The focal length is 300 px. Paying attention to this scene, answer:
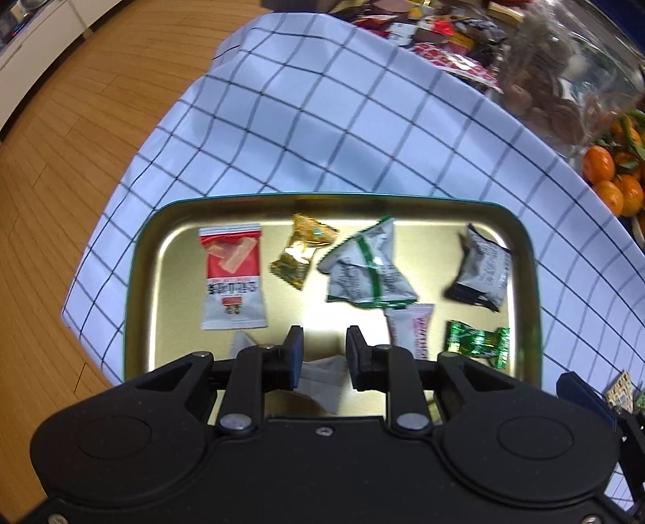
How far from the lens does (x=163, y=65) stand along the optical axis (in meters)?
0.695

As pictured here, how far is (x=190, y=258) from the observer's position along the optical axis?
22.8cm

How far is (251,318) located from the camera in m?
0.212

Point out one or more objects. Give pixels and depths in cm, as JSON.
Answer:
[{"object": "green candy", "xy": [477, 341], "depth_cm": 20.6}, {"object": "grey-white packet", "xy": [322, 375], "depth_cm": 19.8}, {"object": "gold candy", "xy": [302, 250], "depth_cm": 22.1}, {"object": "green-striped silver packet", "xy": [367, 265], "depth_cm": 19.5}, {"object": "white hawthorn stick", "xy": [410, 330], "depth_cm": 20.4}, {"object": "red-and-white packet", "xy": [234, 277], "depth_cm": 21.5}]

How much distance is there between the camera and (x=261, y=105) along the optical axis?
0.228 metres

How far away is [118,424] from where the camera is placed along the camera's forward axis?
0.049 meters

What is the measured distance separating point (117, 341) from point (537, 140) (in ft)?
1.313

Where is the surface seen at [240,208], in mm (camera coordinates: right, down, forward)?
(-66, -42, 224)

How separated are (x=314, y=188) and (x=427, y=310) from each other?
131 mm

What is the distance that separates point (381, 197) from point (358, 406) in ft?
0.503

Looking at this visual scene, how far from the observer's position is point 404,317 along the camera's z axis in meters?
0.210

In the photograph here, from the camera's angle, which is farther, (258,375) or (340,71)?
(340,71)

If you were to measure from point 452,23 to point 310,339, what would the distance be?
1.328 feet

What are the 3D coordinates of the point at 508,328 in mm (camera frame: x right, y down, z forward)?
(150, 54, 210)

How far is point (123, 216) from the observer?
0.788 feet

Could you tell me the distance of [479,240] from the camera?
0.208 m

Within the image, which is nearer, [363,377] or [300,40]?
[363,377]

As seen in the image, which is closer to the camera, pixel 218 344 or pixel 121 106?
pixel 218 344
